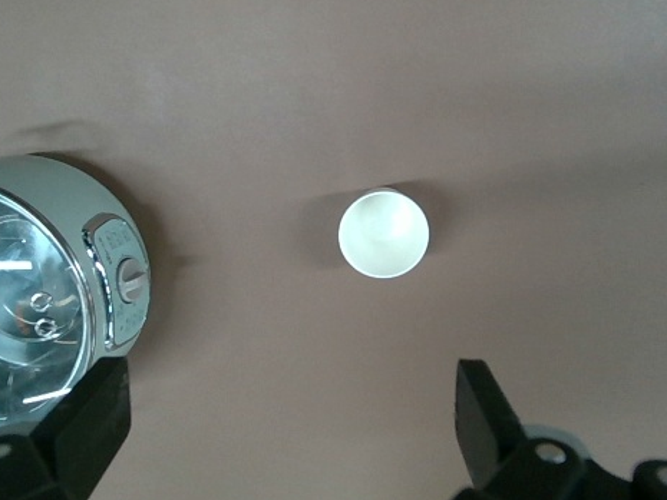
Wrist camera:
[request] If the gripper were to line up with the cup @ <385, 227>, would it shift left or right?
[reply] Right, as far as I can tell.
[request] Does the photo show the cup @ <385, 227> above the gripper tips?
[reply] Yes.
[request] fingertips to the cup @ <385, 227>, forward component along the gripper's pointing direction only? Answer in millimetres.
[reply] Close to 387 mm.
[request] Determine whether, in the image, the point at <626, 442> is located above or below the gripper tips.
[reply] The point at <626, 442> appears below the gripper tips in the image.
